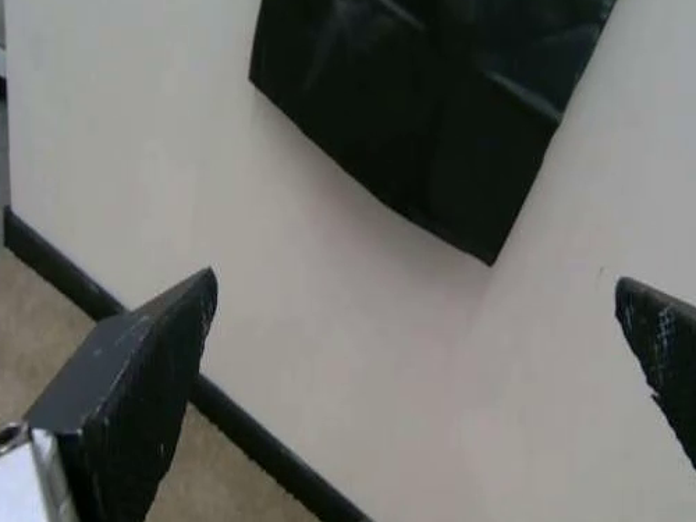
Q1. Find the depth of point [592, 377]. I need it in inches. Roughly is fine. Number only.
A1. 17

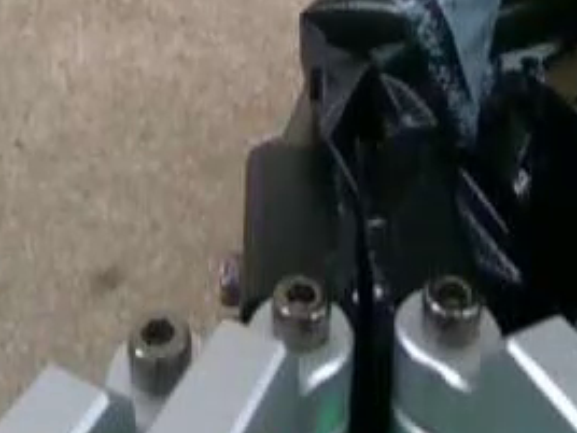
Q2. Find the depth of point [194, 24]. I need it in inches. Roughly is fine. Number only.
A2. 20

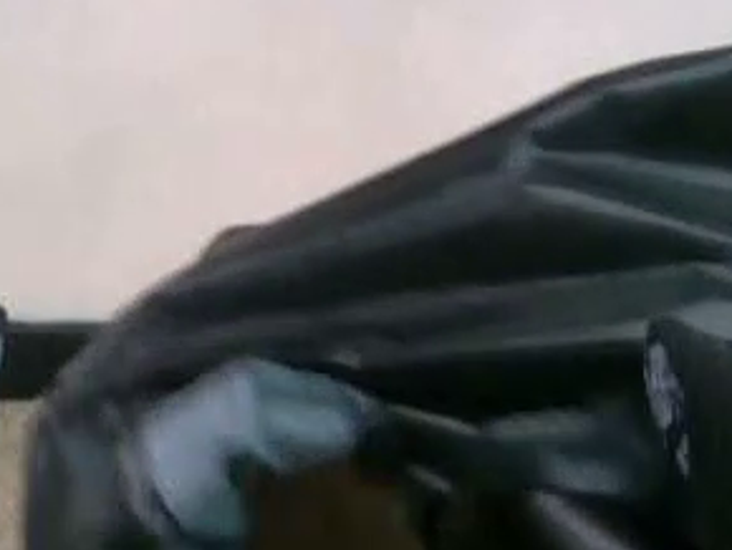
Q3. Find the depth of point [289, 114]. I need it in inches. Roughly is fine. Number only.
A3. 23

